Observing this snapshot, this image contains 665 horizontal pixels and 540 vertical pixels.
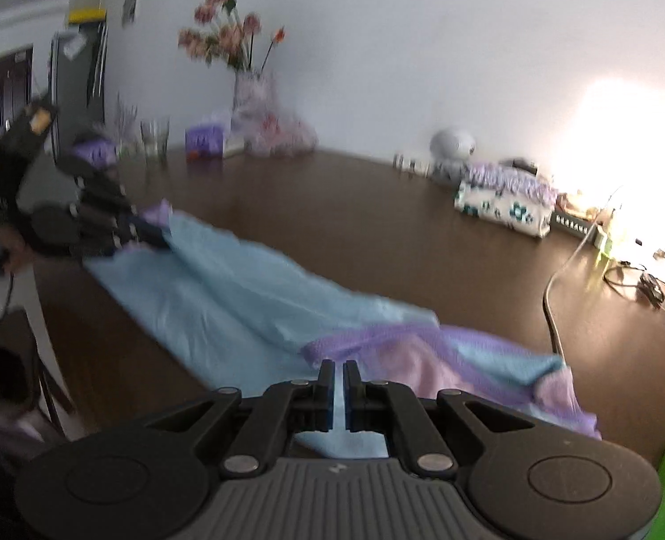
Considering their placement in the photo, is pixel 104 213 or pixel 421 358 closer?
pixel 421 358

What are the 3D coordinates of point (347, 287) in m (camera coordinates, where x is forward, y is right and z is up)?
(0.296, 0.013, -0.015)

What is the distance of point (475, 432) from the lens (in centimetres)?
6.1

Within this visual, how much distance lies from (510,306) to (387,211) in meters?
0.247

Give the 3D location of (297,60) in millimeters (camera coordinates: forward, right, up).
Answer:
(869, -109, 643)

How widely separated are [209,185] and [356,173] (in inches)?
11.88

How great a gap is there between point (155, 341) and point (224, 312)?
0.059m

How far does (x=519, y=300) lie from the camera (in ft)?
0.984

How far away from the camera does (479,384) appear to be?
0.196 metres

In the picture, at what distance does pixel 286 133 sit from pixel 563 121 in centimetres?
68.2

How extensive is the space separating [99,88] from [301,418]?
11.162ft

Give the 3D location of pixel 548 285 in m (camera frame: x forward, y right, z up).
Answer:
(0.328, 0.252, -0.015)

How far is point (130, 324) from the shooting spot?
22.9 centimetres

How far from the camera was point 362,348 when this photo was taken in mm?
206

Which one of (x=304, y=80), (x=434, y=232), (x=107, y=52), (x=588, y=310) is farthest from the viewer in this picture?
(x=107, y=52)

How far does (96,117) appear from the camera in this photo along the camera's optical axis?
7.290ft

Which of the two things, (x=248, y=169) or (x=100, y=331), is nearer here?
(x=100, y=331)

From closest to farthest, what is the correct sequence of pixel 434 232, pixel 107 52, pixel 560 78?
pixel 434 232 → pixel 560 78 → pixel 107 52

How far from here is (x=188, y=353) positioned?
0.208m

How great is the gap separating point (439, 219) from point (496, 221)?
10.8 cm

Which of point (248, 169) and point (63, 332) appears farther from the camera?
point (248, 169)

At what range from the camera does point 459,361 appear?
0.675ft

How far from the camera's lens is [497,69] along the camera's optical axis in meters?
0.567
